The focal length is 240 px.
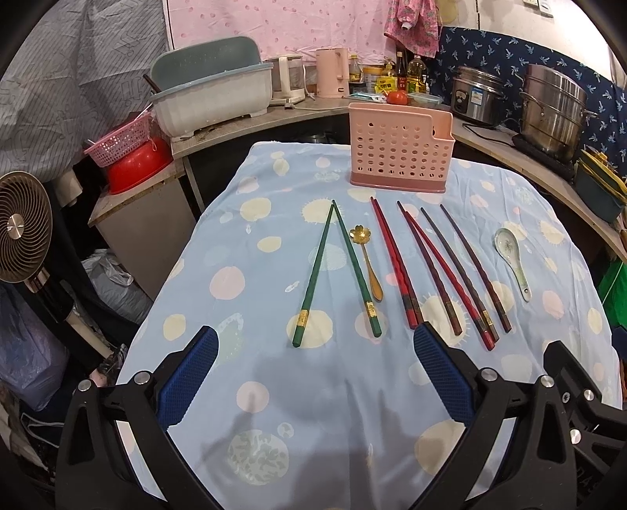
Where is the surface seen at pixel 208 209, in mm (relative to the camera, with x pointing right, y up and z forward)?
(-193, 83, 408)

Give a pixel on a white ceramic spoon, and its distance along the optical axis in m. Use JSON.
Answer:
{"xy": [511, 255], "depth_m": 0.273}

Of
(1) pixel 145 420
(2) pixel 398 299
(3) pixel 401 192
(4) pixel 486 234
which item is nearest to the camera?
(1) pixel 145 420

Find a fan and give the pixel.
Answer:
(24, 228)

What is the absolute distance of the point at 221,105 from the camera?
1.962 feet

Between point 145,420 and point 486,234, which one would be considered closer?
point 145,420

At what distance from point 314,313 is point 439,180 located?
0.331 meters

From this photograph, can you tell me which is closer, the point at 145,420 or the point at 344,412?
the point at 145,420

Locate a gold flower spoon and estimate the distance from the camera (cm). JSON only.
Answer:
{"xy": [368, 263], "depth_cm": 29.2}

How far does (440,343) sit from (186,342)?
239 mm

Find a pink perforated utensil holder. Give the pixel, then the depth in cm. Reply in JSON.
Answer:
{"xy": [401, 157], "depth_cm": 36.8}

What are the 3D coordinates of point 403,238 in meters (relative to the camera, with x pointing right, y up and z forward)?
(0.123, 0.023, 0.317)

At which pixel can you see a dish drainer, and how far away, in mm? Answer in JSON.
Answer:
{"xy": [212, 98], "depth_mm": 563}

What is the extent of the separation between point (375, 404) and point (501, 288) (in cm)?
21.6

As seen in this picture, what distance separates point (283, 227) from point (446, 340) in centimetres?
26.0

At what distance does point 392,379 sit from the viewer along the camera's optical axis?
0.617 feet

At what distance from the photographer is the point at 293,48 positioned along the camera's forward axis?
775 millimetres

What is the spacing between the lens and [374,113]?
0.325m

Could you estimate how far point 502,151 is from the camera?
54.8 cm

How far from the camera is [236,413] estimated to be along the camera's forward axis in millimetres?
169

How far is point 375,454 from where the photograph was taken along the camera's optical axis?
0.140 meters

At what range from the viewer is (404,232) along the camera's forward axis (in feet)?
1.067
